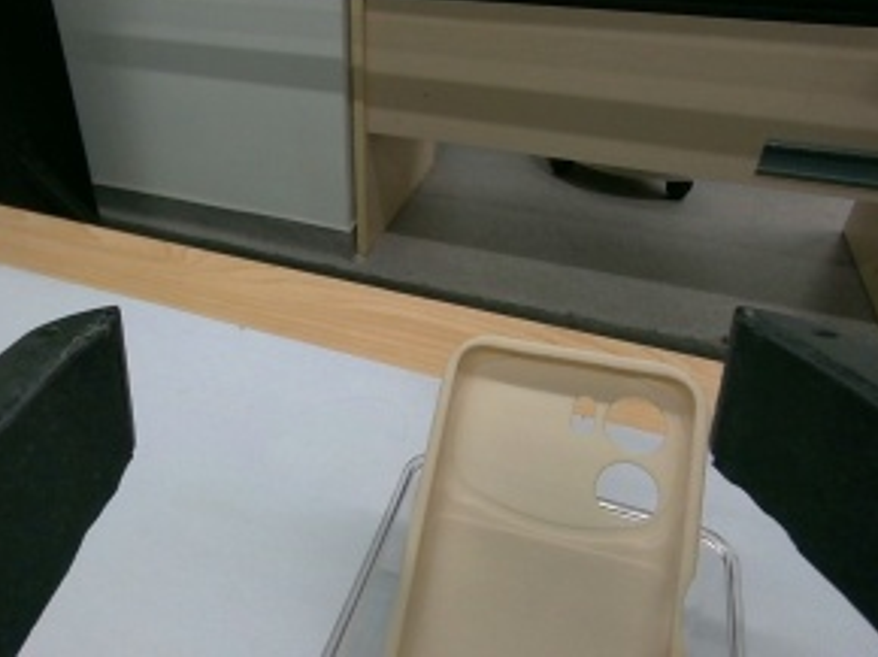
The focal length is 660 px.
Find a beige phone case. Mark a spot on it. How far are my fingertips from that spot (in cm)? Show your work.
Where the fingertips would meet: pixel (413, 331), depth ≈ 11.2 cm
Beige phone case: pixel (546, 522), depth ≈ 20.0 cm
Ahead = object depth - fingertip depth = 20.0 - 11.2 = 8.8 cm
Right of the fingertips ≈ 4.7 cm
Down from the fingertips ≈ 6.3 cm
Distance = √(ahead² + right² + down²) = √(8.8² + 4.7² + 6.3²) = 11.8 cm
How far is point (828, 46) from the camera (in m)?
1.043
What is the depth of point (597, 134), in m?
1.277
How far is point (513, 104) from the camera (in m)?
1.309
